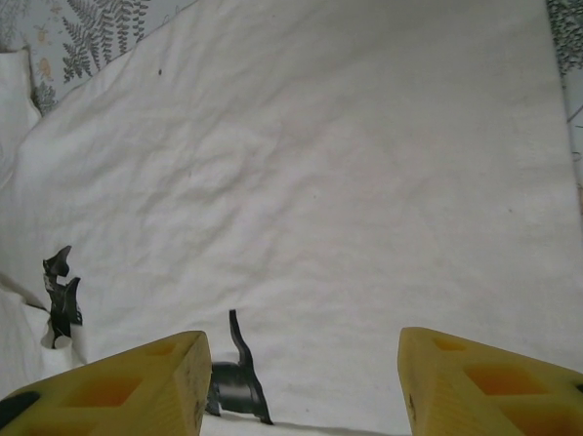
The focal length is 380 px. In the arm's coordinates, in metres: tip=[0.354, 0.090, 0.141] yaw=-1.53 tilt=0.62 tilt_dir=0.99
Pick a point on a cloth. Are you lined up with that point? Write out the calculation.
Cloth: pixel (328, 157)
Going straight down, the gripper lands at: (419, 249)
Gap right in the picture ≈ -0.051 m
Gap up in the picture ≈ 0.049 m
Picture right, in the arm's axes = (cos(yaw), sin(yaw)) = (cos(-1.53), sin(-1.53)) = (0.041, -0.999)
Picture up, in the arm's axes = (-sin(yaw), cos(yaw)) = (0.999, 0.041)
Move = gap right × picture right + gap up × picture up = -0.051 × (0.041, -0.999) + 0.049 × (0.999, 0.041) = (0.047, 0.053) m
Target = tip + move = (0.354, 0.090) + (0.047, 0.053) = (0.401, 0.143) m
Distance to move = √(0.047² + 0.053²) = 0.071 m
Lined up (within 0.02 m)? 0.071 ≥ 0.02, so no
